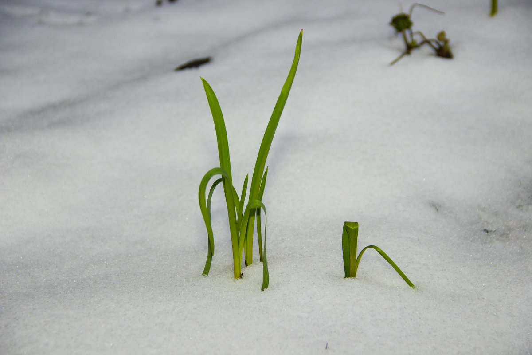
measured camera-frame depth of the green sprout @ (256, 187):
32.8 centimeters
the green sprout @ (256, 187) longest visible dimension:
15.6 centimeters
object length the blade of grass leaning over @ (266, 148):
14.4 centimeters
